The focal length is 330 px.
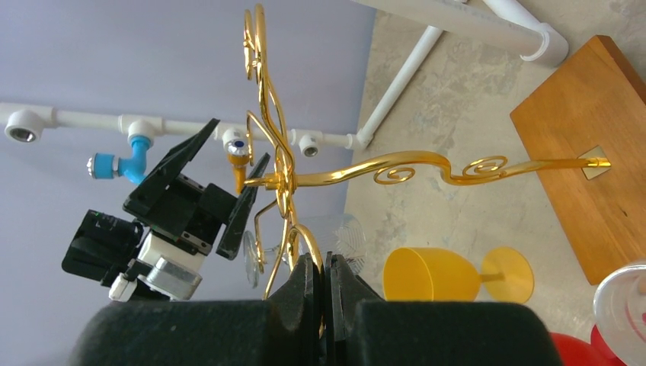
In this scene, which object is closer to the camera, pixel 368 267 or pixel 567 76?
pixel 567 76

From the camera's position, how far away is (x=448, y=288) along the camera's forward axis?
1.088ft

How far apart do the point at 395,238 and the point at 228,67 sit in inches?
18.76

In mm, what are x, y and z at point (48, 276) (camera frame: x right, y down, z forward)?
(-562, 178, 654)

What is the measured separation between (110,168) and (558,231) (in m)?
0.590

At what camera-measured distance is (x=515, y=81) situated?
0.422 metres

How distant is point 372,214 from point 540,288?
1.202ft

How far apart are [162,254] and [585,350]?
0.364m

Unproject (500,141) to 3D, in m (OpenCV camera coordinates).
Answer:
(0.229, -0.062, 0.441)

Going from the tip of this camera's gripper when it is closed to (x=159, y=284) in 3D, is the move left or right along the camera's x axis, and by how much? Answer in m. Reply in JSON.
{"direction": "left", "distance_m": 0.147}

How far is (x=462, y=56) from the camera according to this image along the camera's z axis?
1.643 ft

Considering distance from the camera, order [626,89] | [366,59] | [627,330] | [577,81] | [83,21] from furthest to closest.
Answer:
[366,59] > [83,21] > [577,81] > [626,89] > [627,330]

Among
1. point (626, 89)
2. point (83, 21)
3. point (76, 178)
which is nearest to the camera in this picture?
point (626, 89)

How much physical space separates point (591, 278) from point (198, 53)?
697 millimetres

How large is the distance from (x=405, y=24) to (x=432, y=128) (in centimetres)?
22.5

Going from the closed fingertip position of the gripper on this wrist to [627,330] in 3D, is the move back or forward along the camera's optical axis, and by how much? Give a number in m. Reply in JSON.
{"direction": "forward", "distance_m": 0.032}

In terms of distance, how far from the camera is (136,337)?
31 millimetres

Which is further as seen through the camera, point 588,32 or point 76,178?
point 76,178

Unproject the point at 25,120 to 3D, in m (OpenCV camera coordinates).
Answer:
(-0.437, -0.097, 0.471)

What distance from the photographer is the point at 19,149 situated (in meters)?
0.582

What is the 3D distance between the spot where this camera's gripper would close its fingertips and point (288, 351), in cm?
10.7

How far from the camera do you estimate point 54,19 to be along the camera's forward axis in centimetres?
54.7

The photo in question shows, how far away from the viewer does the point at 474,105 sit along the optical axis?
481 millimetres

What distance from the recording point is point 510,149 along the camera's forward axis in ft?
1.400

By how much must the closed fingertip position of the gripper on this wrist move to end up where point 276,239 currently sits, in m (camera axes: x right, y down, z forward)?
(-0.127, 0.101, 0.660)

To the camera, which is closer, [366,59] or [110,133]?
[110,133]

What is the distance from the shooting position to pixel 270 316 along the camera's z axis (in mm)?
33
